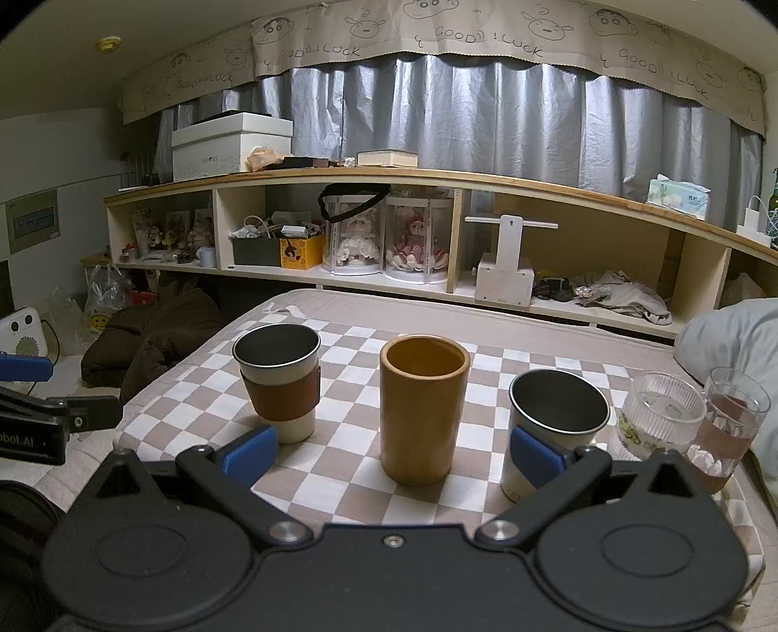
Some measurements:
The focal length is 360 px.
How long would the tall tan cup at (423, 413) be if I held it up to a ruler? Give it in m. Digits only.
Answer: 0.137
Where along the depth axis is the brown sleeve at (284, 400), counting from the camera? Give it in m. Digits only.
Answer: 0.319
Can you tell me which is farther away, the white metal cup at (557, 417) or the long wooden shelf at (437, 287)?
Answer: long wooden shelf
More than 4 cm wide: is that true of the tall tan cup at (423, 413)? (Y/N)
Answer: Y
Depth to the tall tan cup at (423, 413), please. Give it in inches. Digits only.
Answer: 10.7
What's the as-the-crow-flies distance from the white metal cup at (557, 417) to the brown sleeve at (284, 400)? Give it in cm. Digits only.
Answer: 24.7
